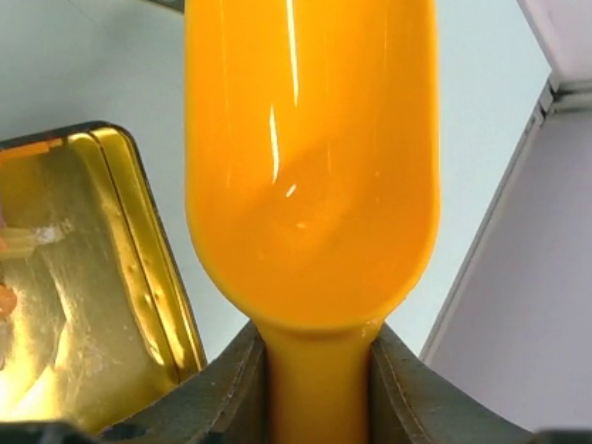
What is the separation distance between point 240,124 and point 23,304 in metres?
0.218

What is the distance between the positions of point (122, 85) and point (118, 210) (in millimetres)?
69

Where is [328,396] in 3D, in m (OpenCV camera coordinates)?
(0.007, 0.036, 0.112)

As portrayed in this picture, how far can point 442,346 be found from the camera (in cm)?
57.4

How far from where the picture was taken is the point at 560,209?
1.889ft

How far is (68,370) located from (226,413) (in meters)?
0.254

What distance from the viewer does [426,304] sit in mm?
493

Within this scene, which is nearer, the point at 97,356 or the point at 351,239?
the point at 351,239

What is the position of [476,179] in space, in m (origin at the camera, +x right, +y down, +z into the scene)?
(0.171, -0.040, 0.523)

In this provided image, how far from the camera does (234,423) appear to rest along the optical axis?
7.8 cm

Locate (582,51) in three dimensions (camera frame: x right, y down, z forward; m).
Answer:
(0.308, -0.183, 0.592)

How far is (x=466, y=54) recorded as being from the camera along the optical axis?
49.8 centimetres

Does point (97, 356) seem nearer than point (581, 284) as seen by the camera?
Yes

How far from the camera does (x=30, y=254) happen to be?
0.287m

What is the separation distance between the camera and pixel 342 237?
4.62 inches

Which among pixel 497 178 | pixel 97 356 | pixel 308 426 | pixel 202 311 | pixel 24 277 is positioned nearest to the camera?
pixel 308 426

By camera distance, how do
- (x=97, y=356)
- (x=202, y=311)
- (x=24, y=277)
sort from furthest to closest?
(x=202, y=311), (x=97, y=356), (x=24, y=277)

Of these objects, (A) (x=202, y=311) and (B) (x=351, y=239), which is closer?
(B) (x=351, y=239)

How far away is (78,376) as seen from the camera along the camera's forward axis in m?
0.306

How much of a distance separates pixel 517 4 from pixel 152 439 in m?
0.573

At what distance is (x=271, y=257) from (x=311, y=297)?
1.2 cm

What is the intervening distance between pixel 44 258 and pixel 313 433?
0.225 meters

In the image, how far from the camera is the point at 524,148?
1.988 feet
